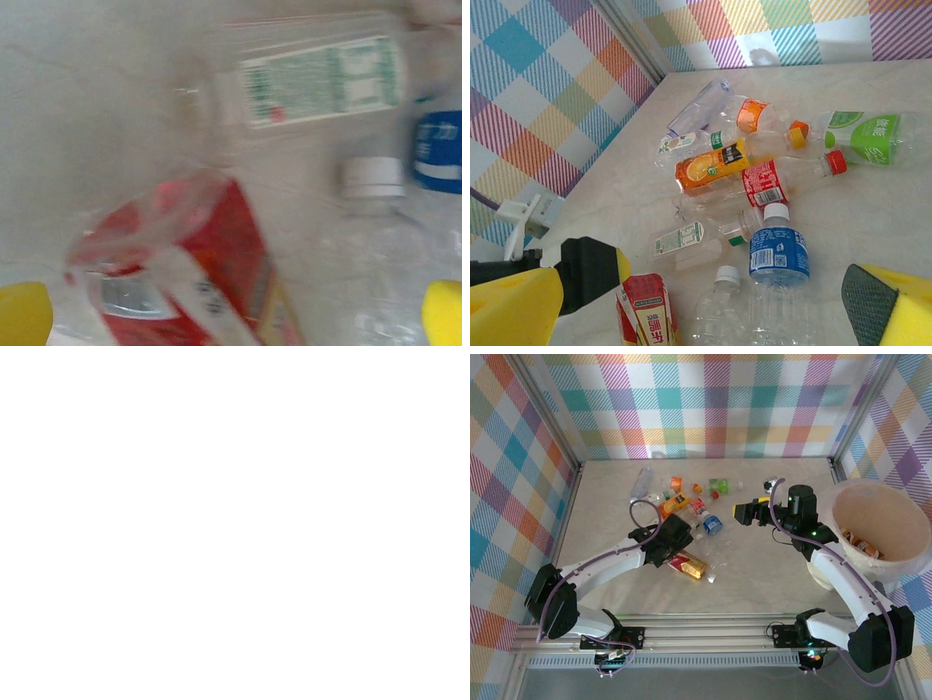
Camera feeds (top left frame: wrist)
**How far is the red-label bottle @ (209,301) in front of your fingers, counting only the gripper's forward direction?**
1.8 cm

